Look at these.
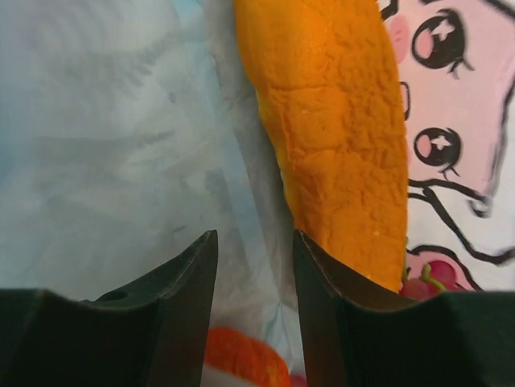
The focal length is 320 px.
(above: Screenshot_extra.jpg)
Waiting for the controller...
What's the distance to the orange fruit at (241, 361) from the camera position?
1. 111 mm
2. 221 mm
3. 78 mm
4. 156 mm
4
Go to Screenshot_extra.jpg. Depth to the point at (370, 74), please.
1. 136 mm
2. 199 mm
1
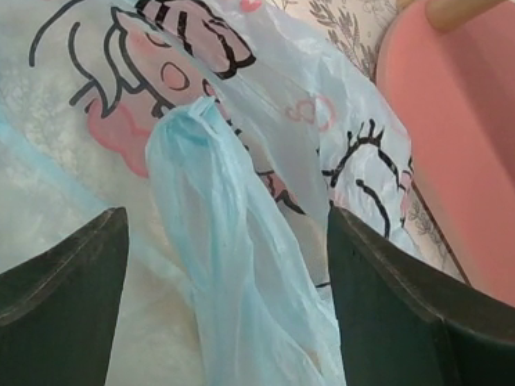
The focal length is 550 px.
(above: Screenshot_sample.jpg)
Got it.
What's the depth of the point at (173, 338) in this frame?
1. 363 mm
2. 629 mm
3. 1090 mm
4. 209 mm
1
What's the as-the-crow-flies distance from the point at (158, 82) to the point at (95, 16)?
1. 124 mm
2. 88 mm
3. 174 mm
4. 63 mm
4
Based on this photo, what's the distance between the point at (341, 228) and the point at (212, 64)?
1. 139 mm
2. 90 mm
2
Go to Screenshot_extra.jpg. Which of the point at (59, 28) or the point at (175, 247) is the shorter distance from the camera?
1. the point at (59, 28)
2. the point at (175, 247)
1
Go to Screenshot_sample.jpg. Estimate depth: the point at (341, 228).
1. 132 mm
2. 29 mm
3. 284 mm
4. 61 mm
1
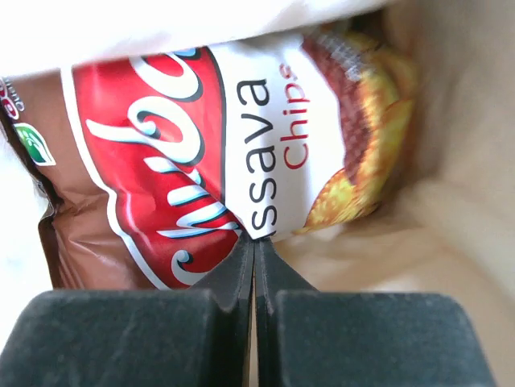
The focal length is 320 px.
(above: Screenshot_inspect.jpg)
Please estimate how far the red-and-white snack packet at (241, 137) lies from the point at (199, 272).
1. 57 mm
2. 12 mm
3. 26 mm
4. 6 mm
1
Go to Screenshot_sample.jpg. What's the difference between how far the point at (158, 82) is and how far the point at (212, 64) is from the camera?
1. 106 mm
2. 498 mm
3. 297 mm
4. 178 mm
4
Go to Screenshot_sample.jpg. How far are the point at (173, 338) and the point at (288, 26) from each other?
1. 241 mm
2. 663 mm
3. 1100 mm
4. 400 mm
1
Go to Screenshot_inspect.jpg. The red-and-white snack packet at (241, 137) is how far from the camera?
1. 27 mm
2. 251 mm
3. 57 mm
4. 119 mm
4
